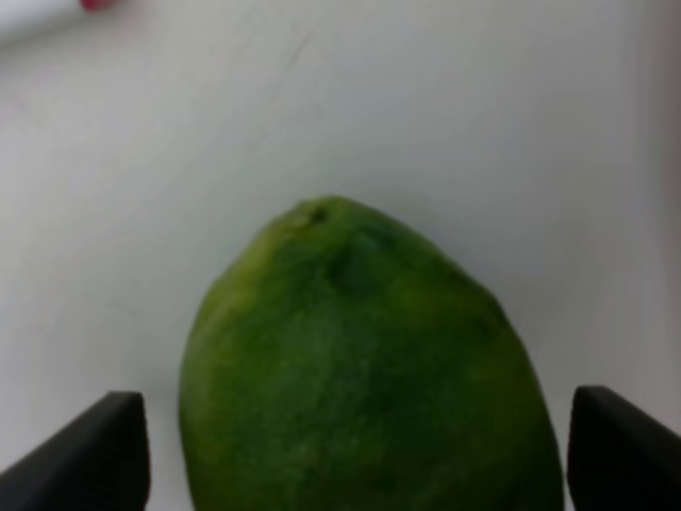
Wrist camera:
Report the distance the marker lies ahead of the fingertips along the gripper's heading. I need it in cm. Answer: 1.9
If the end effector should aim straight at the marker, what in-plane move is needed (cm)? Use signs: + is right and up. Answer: -5.8, +7.0
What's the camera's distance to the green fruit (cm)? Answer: 8.6
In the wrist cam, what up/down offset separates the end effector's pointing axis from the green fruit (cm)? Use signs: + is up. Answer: +2.7
